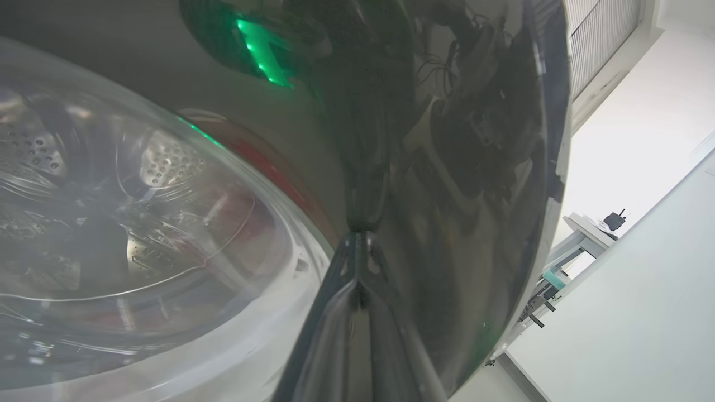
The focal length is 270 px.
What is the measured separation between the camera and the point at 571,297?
117.5 cm

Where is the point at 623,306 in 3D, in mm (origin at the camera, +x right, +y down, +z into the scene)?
(1068, 381, 1046)

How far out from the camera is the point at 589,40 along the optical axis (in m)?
1.748

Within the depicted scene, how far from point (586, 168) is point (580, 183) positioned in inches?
4.64

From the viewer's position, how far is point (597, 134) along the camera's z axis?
1991 millimetres

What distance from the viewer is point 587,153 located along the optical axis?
2.026 metres

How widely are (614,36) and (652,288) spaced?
1.913 metres

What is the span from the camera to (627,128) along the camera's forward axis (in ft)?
6.091

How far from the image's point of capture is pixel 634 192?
1.771 meters

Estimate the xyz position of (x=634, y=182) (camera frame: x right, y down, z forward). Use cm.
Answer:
(189.1, -21.3, 178.5)

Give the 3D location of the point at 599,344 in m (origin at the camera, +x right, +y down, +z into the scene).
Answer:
(0.999, 0.550, 1.083)

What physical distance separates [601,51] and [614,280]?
1.831 metres

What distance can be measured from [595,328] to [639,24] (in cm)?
232.9

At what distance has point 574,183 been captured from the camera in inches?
80.40

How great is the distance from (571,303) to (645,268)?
1.003 ft

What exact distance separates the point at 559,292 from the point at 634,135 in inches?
59.10

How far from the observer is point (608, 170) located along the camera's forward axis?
190.8 centimetres

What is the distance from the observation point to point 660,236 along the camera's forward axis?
99.4 centimetres
